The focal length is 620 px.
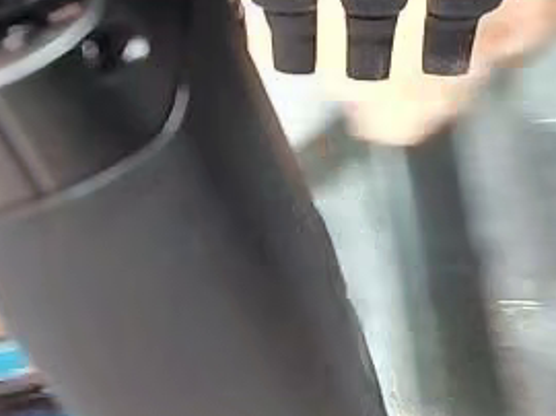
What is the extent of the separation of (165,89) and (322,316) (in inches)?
1.71

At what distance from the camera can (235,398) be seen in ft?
0.28

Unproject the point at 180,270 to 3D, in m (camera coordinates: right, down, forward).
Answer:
(-0.010, 0.006, 0.069)

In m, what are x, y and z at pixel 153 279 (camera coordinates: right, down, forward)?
(-0.013, 0.007, 0.069)

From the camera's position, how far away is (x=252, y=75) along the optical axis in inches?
2.76

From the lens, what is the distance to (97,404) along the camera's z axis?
3.34 inches

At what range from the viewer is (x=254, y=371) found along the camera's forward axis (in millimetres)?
84

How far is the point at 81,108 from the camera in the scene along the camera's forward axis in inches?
2.15

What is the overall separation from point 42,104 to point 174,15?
14mm

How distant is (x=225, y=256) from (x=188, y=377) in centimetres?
2.0

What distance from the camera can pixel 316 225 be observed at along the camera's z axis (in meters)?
0.09

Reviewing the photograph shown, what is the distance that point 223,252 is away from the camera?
2.76 inches

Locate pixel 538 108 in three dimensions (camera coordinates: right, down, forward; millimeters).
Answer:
(126, -48, 290)

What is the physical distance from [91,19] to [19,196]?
0.02 meters

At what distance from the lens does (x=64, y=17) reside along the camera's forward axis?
5.3 centimetres

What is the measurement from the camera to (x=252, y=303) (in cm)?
7.7
